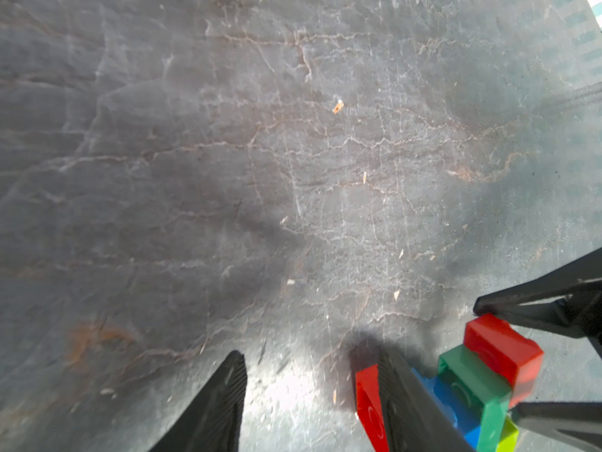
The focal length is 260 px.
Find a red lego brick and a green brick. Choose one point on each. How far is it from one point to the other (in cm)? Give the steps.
Red lego brick: pixel (511, 353), depth ≈ 13.9 cm
Green brick: pixel (485, 384), depth ≈ 13.9 cm
Difference across the image ≈ 2.1 cm
Depth difference = 13.9 − 13.9 = 0.0 cm
Total distance = √(difference across the image² + depth difference²) = √(2.1² + 0.0²) = 2.1 cm
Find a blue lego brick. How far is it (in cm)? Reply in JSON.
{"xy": [465, 421], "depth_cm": 13.3}
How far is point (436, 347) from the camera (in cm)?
18.6
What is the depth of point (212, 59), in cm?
10.7
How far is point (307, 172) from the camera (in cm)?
13.1
